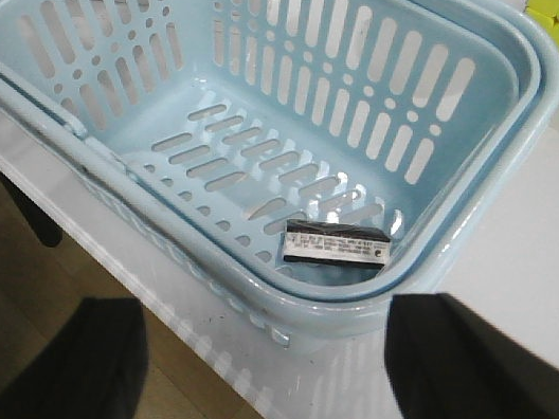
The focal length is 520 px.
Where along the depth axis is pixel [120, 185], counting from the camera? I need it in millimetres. 236 mm or so.
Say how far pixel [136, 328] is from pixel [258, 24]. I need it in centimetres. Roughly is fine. ~36 cm
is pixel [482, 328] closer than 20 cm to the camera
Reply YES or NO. YES
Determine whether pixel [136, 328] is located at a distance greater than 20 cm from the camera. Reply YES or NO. NO
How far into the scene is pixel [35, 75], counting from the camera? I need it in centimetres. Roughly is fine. It's 35 cm away.
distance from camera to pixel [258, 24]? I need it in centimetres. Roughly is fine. I'd estimate 42 cm.
